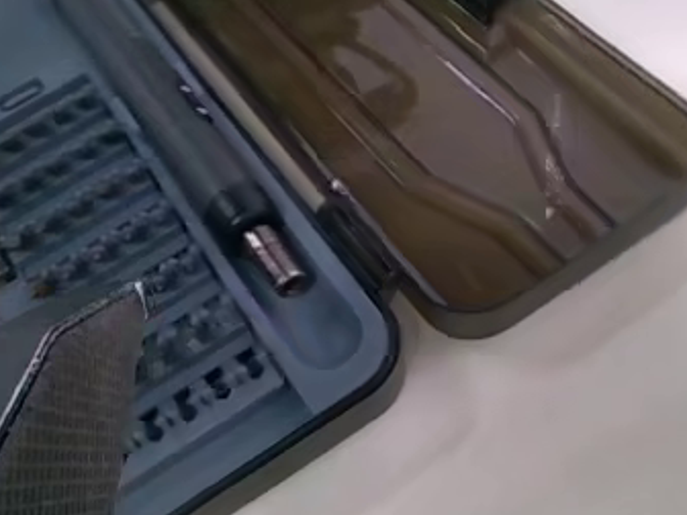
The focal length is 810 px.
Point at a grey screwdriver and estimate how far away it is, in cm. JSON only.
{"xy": [227, 197], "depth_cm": 19.1}
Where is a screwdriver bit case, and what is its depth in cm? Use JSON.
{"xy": [487, 160], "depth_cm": 19.9}
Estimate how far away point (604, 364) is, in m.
0.171
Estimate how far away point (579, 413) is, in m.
0.167
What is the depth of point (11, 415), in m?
0.066
